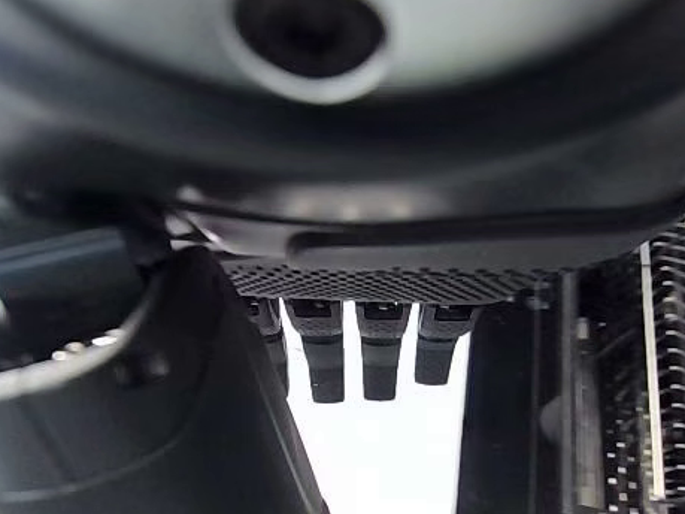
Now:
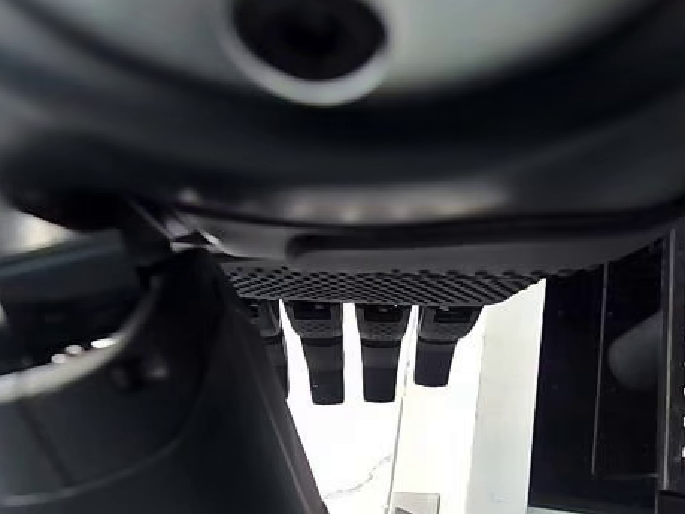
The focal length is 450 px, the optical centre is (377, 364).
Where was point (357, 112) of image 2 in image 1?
on the gripper
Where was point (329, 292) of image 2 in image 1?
on the gripper
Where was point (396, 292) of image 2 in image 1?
on the gripper
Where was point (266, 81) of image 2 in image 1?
on the gripper
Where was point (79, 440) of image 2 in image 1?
on the gripper
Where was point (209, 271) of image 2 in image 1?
on the gripper
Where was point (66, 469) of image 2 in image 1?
on the gripper
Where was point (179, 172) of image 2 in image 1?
on the gripper
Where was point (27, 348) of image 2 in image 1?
on the gripper
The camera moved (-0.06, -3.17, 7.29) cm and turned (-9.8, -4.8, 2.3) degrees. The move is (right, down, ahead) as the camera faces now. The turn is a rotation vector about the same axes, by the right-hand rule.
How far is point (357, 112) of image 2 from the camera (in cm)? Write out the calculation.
In image 1: it moves with the camera, so can't triangulate
Estimated depth: about 4.5 cm
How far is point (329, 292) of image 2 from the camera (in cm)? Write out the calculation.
In image 1: it moves with the camera, so can't triangulate
Estimated depth: about 9.4 cm
